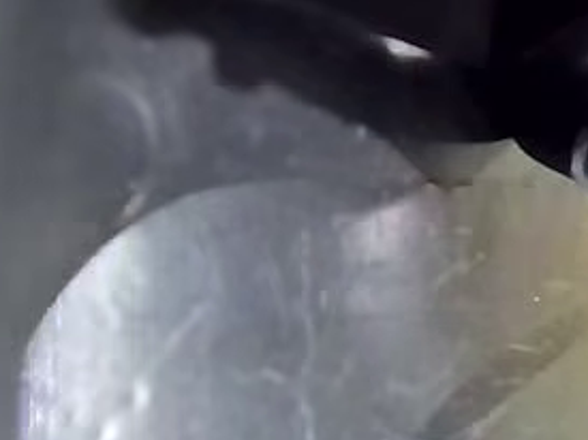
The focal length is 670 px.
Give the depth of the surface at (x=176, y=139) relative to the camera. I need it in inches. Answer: around 3 inches
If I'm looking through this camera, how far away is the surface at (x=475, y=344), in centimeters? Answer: around 10 centimeters
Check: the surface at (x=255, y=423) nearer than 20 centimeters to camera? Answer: yes
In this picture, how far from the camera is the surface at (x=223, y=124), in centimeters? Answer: around 9 centimeters
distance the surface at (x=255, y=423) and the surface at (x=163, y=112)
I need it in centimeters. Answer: around 4 centimeters
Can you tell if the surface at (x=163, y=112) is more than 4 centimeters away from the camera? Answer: yes
